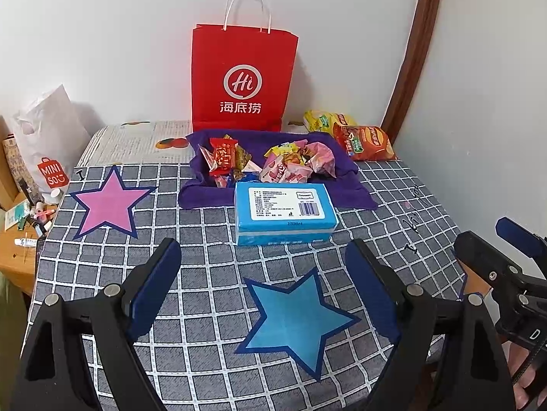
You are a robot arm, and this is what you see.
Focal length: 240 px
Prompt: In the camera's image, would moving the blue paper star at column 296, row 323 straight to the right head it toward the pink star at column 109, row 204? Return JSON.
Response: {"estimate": "no"}

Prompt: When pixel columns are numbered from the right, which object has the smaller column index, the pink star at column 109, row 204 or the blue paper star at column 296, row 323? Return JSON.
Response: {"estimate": "the blue paper star"}

